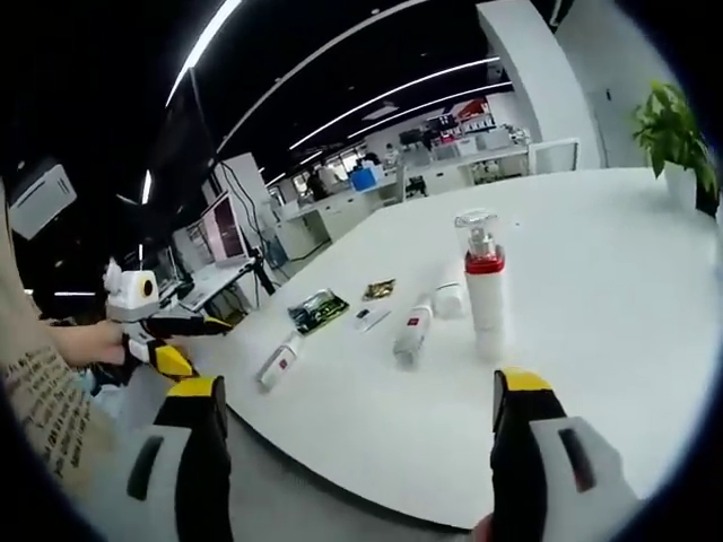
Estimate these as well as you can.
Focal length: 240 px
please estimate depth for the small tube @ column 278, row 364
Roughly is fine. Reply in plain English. The small tube @ column 278, row 364 sits 36 cm from the camera.
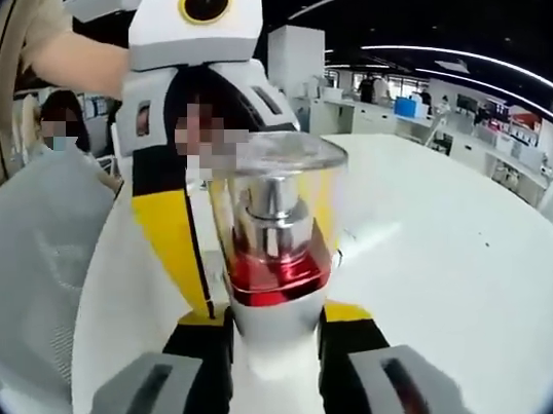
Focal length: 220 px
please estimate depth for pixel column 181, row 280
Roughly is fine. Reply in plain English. Pixel column 181, row 280 sits 8 cm from the camera.
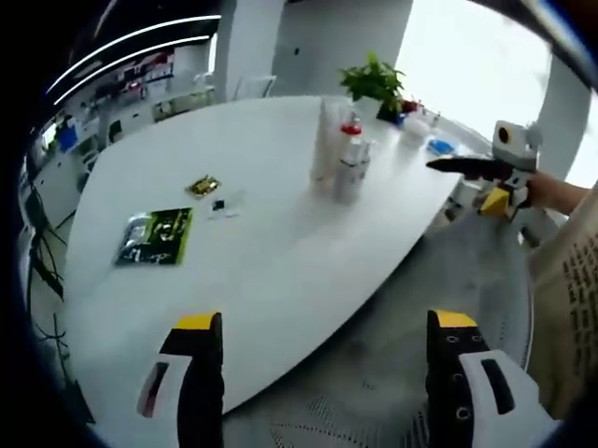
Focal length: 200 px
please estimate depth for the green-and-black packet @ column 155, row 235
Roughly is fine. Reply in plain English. The green-and-black packet @ column 155, row 235 sits 25 cm from the camera.
